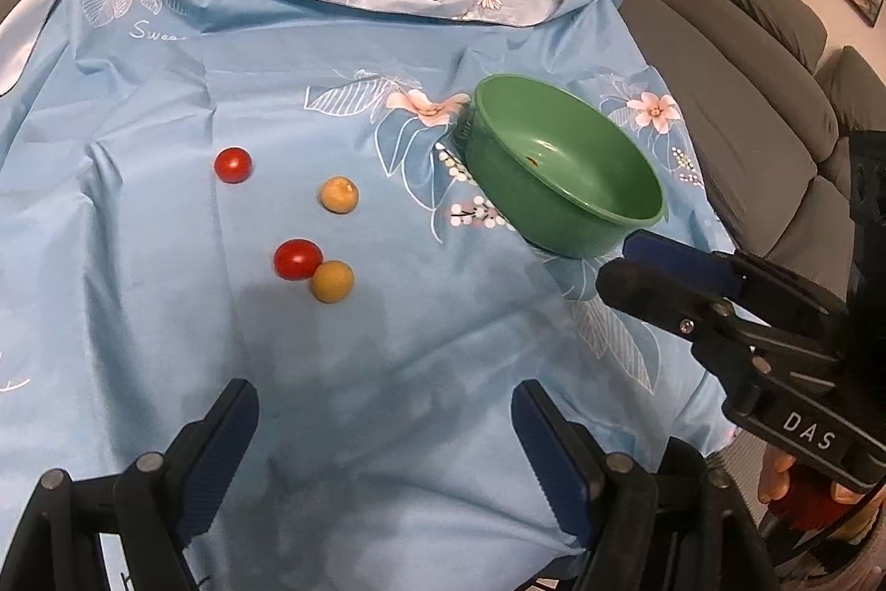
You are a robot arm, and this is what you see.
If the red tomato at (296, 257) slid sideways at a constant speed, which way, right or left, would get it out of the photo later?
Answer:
right
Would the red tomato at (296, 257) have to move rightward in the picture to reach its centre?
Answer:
yes
